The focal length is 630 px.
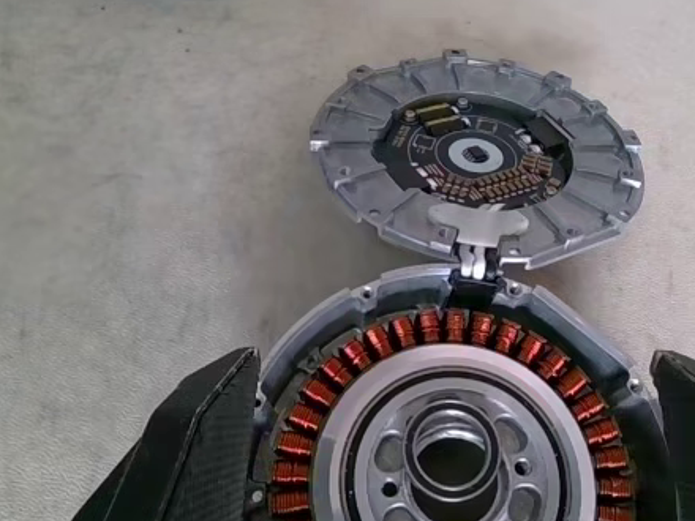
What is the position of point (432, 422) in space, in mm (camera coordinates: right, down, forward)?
(18, 34, 129)

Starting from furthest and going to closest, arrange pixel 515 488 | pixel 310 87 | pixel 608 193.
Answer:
pixel 310 87 > pixel 608 193 > pixel 515 488

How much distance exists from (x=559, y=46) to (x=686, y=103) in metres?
0.05

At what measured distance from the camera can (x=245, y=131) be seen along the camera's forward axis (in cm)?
19.2

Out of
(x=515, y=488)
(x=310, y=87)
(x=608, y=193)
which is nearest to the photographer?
(x=515, y=488)

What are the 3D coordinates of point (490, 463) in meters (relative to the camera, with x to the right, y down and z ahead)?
(0.029, 0.041, 0.123)

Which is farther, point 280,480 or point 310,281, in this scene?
point 310,281

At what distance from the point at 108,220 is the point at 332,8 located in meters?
0.10

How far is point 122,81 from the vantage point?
200 mm

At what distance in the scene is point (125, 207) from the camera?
0.18 metres

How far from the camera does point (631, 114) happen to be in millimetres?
201

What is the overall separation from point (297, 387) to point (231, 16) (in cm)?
13.7

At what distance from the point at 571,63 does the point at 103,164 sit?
15.3 cm

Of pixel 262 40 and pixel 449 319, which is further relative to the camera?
pixel 262 40

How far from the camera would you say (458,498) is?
0.400 feet

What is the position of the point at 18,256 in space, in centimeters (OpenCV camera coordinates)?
(-8.7, -0.1, 17.1)

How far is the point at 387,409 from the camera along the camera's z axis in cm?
13.0

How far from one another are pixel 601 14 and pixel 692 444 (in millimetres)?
182

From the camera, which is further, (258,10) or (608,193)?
(258,10)

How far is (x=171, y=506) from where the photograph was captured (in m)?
0.07

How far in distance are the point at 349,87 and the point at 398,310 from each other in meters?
0.07

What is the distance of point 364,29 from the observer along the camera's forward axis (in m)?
0.21

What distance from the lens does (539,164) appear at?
0.560 feet
